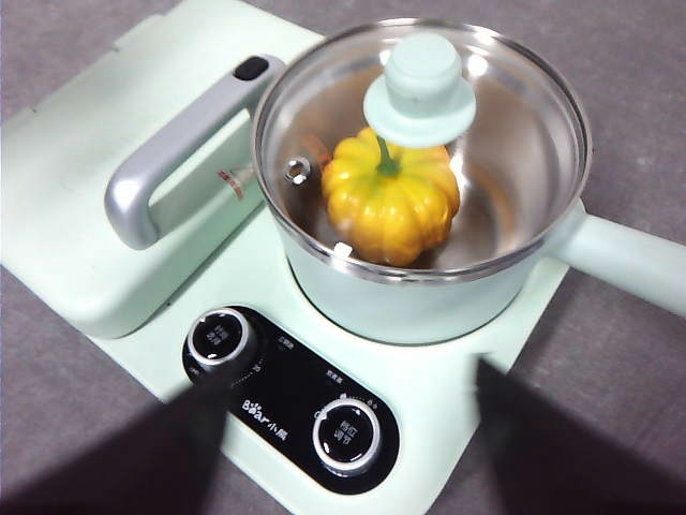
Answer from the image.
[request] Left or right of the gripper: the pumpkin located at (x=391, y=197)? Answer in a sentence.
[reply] For the pumpkin located at (x=391, y=197), it's right.
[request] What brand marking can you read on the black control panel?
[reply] "Bear" with Chinese characters
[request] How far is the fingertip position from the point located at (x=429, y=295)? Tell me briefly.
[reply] About 3.7 in from the point located at (x=429, y=295).
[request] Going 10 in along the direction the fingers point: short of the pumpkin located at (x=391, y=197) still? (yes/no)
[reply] no
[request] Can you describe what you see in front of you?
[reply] A pale green Bear-branded countertop cooker sits on a grey surface, with a glass-lidded pot holding a small yellow-orange pumpkin beside a closed section with a silver handle.
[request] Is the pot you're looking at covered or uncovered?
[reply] The pot is covered with a clear lid.
